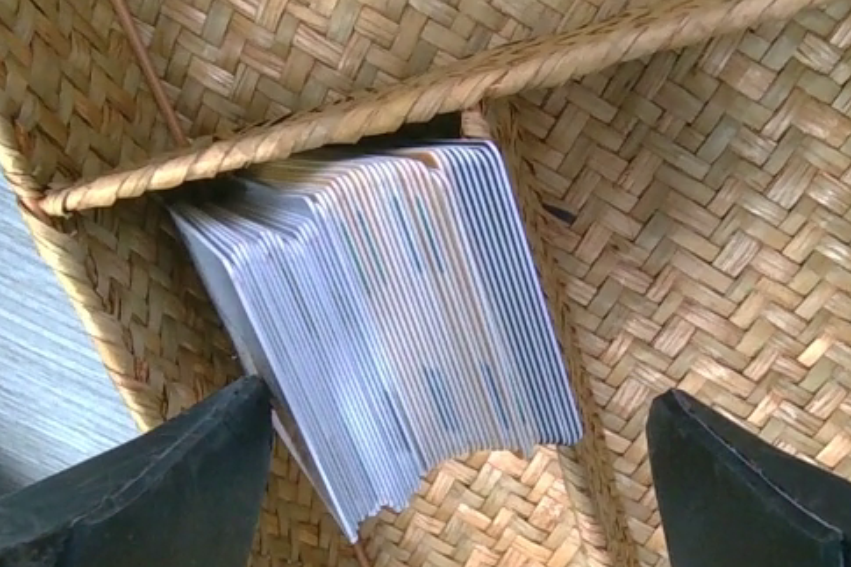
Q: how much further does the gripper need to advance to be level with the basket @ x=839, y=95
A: Approximately 2.6 inches.
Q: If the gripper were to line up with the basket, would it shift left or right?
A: Right.
